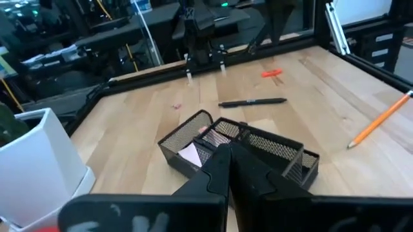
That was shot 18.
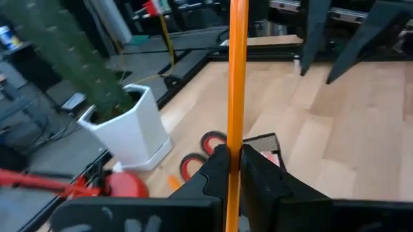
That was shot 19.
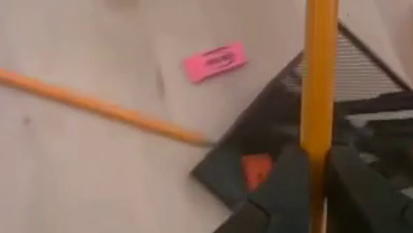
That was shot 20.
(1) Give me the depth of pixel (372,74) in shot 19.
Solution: 45.0 centimetres
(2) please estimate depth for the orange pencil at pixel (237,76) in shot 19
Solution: 9.0 centimetres
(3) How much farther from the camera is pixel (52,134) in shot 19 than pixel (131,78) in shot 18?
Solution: 193.5 centimetres
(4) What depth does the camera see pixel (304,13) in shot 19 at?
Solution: 22.6 centimetres
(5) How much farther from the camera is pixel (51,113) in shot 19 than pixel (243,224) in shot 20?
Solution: 310.4 centimetres
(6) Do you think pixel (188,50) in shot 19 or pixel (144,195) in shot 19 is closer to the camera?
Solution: pixel (144,195) in shot 19
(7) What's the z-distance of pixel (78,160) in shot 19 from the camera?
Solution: 208.3 centimetres
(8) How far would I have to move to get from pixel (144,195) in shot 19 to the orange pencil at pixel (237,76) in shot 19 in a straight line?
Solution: 35.1 centimetres
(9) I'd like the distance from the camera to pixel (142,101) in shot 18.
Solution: 60.1 centimetres
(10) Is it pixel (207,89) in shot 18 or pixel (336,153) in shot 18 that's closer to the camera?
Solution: pixel (336,153) in shot 18
